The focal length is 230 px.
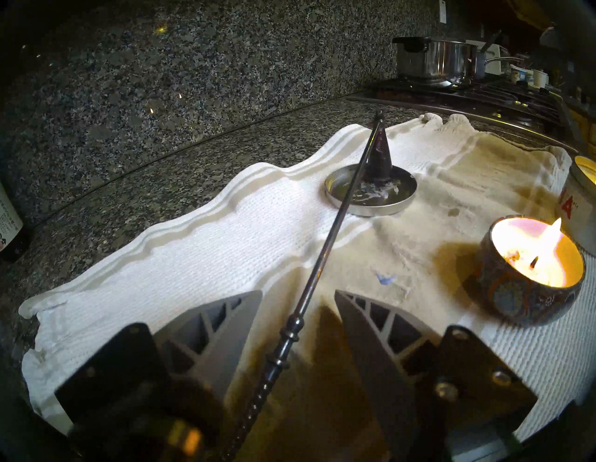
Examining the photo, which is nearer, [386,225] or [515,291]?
[515,291]

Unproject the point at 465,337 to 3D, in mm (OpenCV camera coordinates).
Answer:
(55, 35, 66)

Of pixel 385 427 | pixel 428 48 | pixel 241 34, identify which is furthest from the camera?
pixel 428 48

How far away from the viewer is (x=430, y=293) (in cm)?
11.9

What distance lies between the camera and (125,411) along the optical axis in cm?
4.1

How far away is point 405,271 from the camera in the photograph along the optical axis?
132 millimetres

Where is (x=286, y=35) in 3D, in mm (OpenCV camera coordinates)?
(-23, -421, 430)

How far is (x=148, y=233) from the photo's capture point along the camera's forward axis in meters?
0.201

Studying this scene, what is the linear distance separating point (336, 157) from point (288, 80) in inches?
13.38

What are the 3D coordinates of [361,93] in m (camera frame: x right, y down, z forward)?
(0.174, -0.371, 0.572)

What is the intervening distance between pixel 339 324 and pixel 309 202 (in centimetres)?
12.0

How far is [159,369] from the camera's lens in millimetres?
55

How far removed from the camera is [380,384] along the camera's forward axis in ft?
0.231

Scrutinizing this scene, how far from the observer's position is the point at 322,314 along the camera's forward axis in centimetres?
12.0

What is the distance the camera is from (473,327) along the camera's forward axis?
0.100 metres

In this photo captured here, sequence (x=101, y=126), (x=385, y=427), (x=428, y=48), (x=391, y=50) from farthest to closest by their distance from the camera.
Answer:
(x=391, y=50), (x=428, y=48), (x=101, y=126), (x=385, y=427)

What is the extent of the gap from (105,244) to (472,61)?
29.53 inches

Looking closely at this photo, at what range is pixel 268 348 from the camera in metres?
0.110

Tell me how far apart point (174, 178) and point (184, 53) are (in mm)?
233

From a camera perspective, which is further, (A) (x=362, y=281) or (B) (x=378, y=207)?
(B) (x=378, y=207)

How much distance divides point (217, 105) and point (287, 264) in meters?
0.406

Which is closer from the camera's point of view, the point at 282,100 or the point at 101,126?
the point at 101,126
